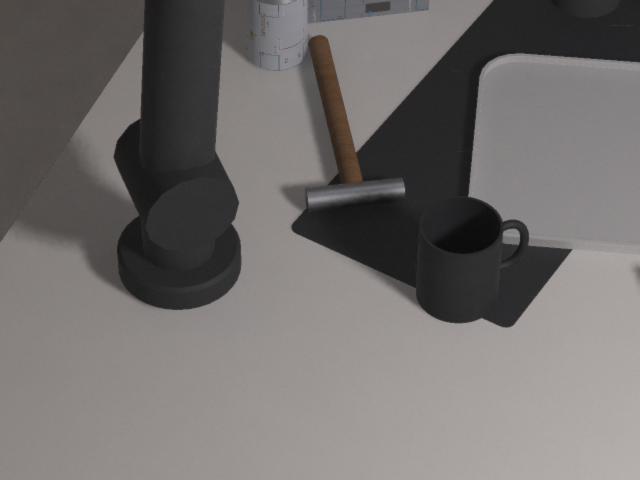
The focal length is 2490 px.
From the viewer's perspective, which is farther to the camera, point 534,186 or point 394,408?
point 534,186

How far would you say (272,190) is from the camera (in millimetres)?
2831

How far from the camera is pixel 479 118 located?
289.9 centimetres

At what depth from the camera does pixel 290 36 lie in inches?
115.55

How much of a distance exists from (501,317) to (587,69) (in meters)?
0.42

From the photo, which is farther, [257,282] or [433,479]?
[257,282]

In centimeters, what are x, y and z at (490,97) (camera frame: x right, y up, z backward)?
(20.1, 16.8, -293.8)

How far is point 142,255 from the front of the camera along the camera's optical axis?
2.71 m

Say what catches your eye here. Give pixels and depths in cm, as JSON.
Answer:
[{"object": "hammer", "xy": [343, 146], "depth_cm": 284.5}]

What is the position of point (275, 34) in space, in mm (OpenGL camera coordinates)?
(-52, 241, -2927)

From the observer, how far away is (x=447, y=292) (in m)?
2.66

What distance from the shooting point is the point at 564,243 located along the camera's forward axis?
2.76 m

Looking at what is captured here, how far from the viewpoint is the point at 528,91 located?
294.5 centimetres

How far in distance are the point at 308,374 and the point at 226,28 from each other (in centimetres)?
56.7

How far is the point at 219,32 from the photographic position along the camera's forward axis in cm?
249.0

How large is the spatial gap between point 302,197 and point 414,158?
0.14 meters

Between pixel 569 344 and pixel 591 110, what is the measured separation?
369mm

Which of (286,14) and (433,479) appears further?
(286,14)
